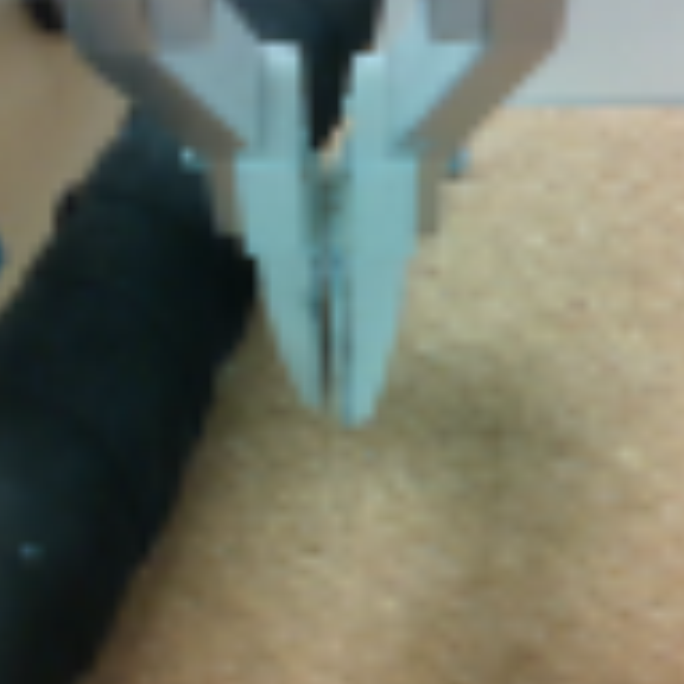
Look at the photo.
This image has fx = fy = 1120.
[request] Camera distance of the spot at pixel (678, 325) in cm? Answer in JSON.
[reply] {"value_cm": 34.1}
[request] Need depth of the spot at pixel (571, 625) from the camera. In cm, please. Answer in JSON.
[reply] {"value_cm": 28.0}
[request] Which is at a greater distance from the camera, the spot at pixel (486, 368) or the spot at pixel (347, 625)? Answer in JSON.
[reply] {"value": "spot at pixel (486, 368)"}
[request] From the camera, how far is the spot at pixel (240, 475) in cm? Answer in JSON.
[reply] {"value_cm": 33.7}
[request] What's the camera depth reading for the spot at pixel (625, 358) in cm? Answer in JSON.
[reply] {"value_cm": 33.7}
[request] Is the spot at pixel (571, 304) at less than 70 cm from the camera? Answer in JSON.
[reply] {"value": true}
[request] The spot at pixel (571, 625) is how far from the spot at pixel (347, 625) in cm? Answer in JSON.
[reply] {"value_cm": 5.8}
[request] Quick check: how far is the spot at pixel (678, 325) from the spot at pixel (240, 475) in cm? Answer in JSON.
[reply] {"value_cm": 14.0}
